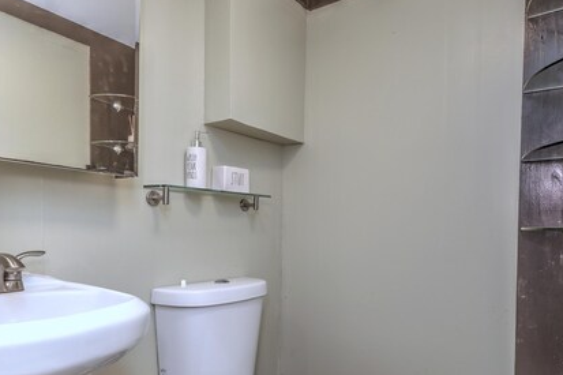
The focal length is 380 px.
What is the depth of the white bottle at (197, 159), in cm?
127.7
